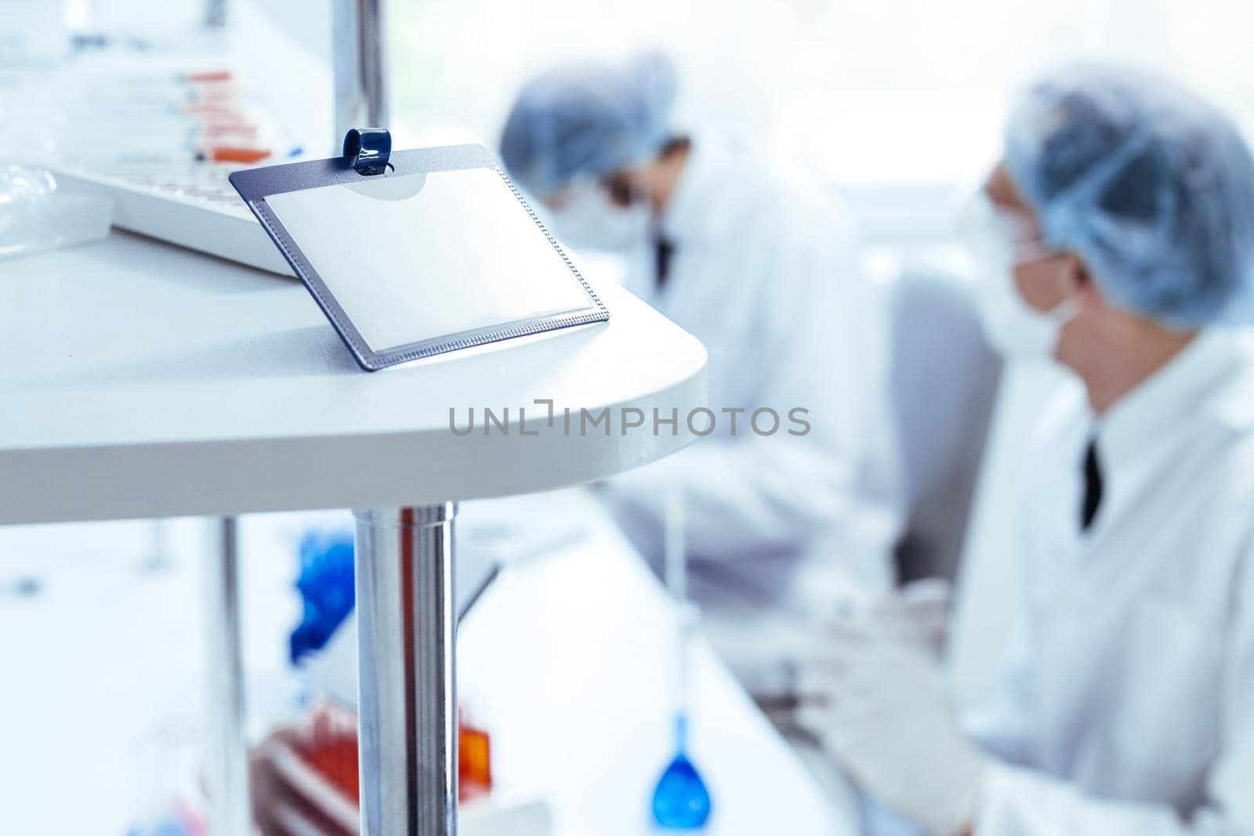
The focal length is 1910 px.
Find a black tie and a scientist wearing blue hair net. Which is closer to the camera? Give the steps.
Black tie: at (1091, 486), depth ≈ 188.0 cm
Scientist wearing blue hair net: at (752, 334), depth ≈ 240.7 cm
Comparison: 188.0 < 240.7
Answer: black tie
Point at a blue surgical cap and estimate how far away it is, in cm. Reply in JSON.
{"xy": [587, 121], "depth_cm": 236.9}
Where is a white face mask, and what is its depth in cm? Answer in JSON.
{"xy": [1000, 287], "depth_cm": 196.7}
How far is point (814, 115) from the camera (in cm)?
301.2
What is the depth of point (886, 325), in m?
2.425
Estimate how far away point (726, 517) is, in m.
2.288
